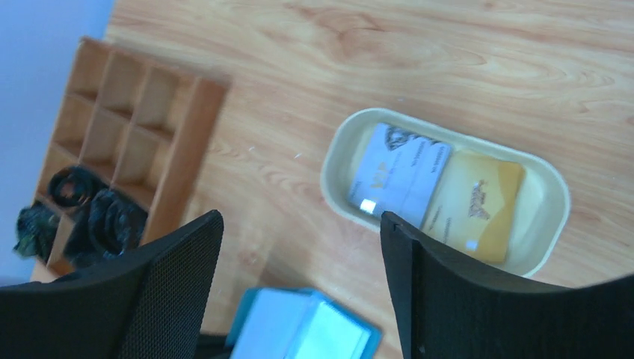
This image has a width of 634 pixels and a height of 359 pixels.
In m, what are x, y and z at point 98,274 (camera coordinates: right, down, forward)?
(-0.052, 0.023, 0.076)

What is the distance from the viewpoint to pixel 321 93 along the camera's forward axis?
358 millimetres

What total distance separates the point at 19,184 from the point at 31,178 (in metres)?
0.019

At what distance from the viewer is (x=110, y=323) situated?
0.068 meters

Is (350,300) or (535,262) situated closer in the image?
(535,262)

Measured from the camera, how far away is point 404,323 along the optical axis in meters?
0.111

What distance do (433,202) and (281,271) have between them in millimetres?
183

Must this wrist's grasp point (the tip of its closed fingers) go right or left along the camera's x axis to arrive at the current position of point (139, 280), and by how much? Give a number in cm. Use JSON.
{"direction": "left", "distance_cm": 3.7}

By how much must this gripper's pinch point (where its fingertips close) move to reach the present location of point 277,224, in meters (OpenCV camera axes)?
(-0.036, 0.035, 0.221)

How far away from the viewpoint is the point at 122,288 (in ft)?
0.236

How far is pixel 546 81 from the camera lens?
27.0 cm

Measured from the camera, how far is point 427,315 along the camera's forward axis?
0.292 feet

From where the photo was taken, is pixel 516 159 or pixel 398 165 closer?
pixel 516 159

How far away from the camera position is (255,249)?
0.380m

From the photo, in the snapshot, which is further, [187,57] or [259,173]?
[187,57]

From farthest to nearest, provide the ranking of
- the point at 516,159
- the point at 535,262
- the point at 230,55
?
the point at 230,55 → the point at 516,159 → the point at 535,262

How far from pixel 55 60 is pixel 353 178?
53.5cm

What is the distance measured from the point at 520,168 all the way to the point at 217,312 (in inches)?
14.33

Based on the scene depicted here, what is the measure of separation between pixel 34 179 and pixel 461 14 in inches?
27.18

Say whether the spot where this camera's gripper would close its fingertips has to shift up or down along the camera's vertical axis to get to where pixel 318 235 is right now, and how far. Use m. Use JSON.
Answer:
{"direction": "down", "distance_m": 0.044}

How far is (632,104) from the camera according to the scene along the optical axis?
24.6 centimetres

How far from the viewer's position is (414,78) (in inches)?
12.46

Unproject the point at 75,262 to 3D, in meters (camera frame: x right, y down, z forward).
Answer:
(-0.288, 0.102, 0.383)

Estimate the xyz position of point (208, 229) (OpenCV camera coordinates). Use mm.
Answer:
(-43, 21, 130)

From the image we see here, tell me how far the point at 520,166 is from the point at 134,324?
29.0 centimetres

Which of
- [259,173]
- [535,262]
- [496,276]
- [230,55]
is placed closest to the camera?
[496,276]

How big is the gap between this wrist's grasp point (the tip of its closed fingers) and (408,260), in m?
0.057
